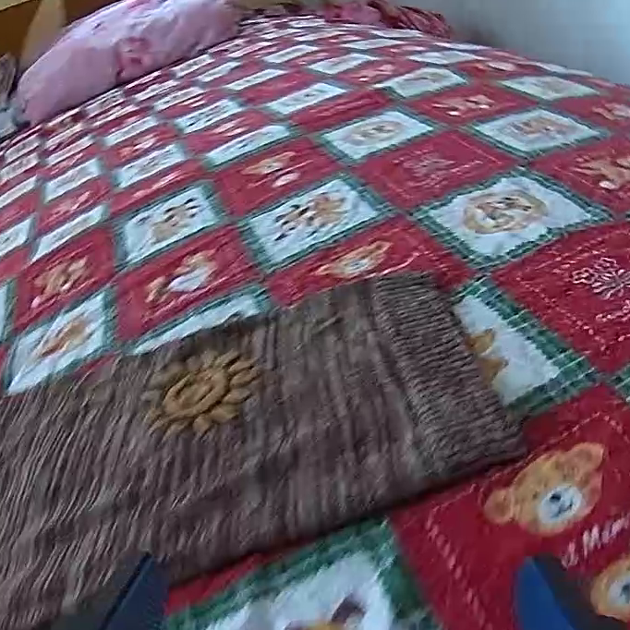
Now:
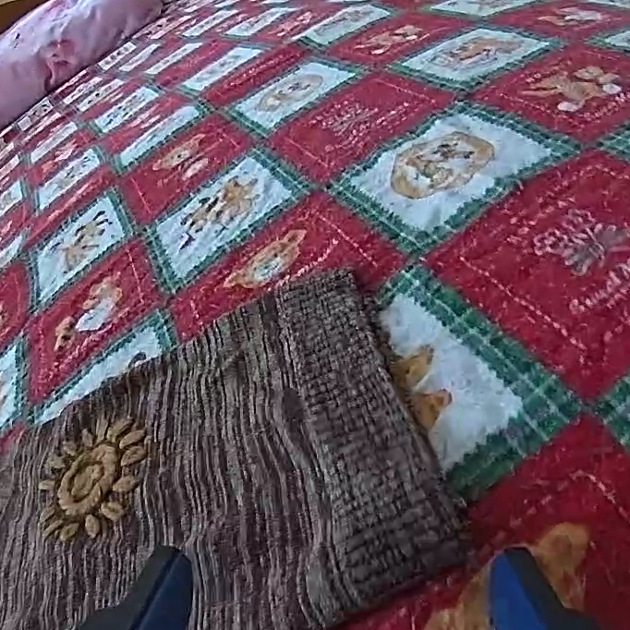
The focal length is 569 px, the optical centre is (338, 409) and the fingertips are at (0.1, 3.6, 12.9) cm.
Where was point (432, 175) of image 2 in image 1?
[497, 218]
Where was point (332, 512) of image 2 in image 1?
[421, 420]
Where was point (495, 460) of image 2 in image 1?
[539, 402]
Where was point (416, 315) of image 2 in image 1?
[481, 310]
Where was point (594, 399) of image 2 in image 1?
[609, 373]
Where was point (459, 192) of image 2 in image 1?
[518, 234]
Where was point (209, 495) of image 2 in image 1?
[315, 407]
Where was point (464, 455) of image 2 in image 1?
[516, 398]
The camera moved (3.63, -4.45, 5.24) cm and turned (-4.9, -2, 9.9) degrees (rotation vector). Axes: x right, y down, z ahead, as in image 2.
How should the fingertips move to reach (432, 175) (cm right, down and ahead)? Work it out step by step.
Match in image 1: (497, 218)
Lens distortion: too large to triangulate
Depth by eye ≈ 23.4 cm
Right of the camera ≈ 4.2 cm
Down from the camera ≈ -10.4 cm
Offset = (right, down, depth) − fingertips = (4.2, -10.4, 23.4) − (0.1, 3.6, 12.9) = (4.1, -14.0, 10.5) cm
Between the fingers? no
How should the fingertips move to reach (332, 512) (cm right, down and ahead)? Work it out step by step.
Match in image 1: (421, 420)
Lens distortion: small
With the camera's turn undone = (421, 420) rotated by (4.9, 2, -9.9) degrees = (438, 355)
Disparity in y = 355 − 512 = -157 px
Pixels from centre = 355 − 409 = -54 px
Depth = (focal length × move down − pixels from centre × move ahead) / disparity = (569 × (-4.45) − (-54) × 5.24) / (-157) = (-2532.05 − (-282.96)) / (-157) = -2249.09 / (-157) = 14.3 cm
Right of the camera = (x − centre x) × depth / focal length = (332 − 338) × 14.3 / 569 = -0.2 cm
Down from the camera = (y − centre y) × depth / focal length = (512 − 409) × 14.3 / 569 = 2.6 cm
Offset = (right, down, depth) − fingertips = (-0.2, 2.6, 14.3) − (0.1, 3.6, 12.9) = (-0.3, -1.0, 1.4) cm
Between the fingers? no
